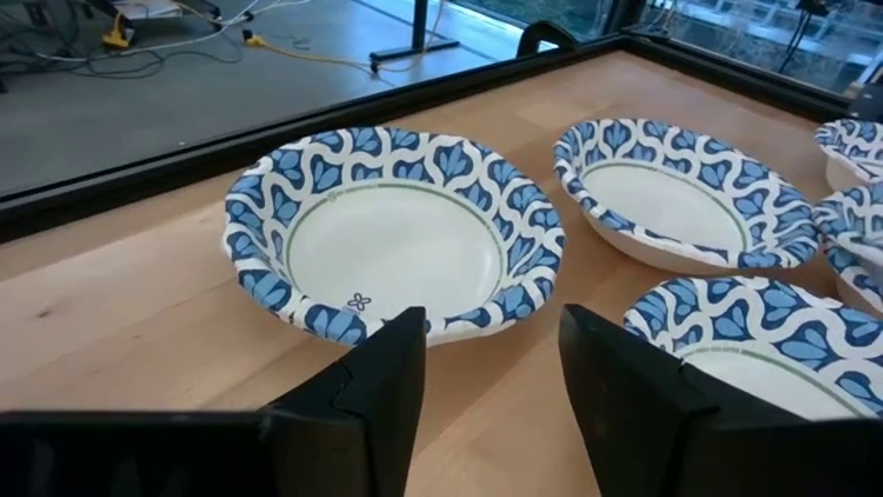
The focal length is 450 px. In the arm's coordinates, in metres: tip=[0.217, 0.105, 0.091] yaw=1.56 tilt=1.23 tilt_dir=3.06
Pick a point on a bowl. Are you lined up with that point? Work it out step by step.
Bowl: at (388, 220)
Going straight down, the gripper lands: below the picture
Offset right in the picture ≈ -0.032 m
Offset up in the picture ≈ 0.162 m
Picture right, in the arm's axes = (cos(yaw), sin(yaw)) = (cos(1.56), sin(1.56)) = (0.011, 1.000)
Picture up, in the arm's axes = (-sin(yaw), cos(yaw)) = (-1.000, 0.011)
Move = offset right × picture right + offset up × picture up = -0.032 × (0.011, 1.000) + 0.162 × (-1.000, 0.011) = (-0.162, -0.030) m
New position = tip + move = (0.217, 0.105) + (-0.162, -0.030) = (0.055, 0.075) m
Distance to move = √((-0.162)² + (-0.030)²) = 0.165 m
Lined up (within 0.02 m)? 0.165 ≥ 0.02, so no
